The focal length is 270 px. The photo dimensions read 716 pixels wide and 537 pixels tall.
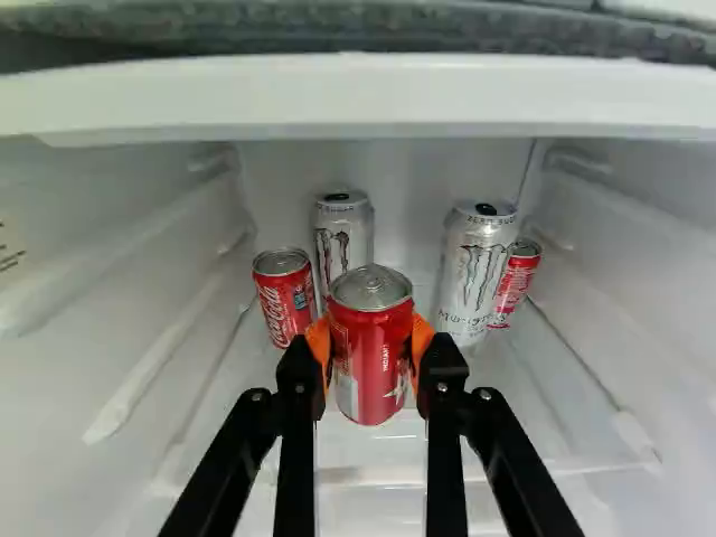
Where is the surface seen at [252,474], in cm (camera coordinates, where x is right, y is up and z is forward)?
(-4.9, -8.0, 11.1)

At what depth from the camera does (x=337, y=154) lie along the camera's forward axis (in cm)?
32.6

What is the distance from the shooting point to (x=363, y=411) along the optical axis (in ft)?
0.598

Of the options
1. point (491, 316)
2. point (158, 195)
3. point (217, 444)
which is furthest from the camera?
point (491, 316)

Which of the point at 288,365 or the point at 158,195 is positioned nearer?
the point at 288,365

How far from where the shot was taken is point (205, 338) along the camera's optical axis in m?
0.261

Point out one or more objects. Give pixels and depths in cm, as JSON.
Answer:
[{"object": "fridge wall", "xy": [66, 285], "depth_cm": 13.5}]

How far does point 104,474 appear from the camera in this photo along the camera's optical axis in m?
0.154

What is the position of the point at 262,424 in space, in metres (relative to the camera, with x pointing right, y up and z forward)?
(-0.046, -0.061, 0.116)

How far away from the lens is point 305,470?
94 mm

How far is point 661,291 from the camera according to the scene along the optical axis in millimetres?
202

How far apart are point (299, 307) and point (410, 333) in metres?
0.135

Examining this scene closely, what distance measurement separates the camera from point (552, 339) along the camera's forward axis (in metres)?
0.322

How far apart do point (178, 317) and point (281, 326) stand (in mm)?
87

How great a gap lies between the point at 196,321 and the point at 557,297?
38.9cm

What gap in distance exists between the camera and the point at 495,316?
31.5 centimetres

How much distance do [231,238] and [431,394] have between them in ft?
0.925

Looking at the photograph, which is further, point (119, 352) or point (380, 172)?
point (380, 172)
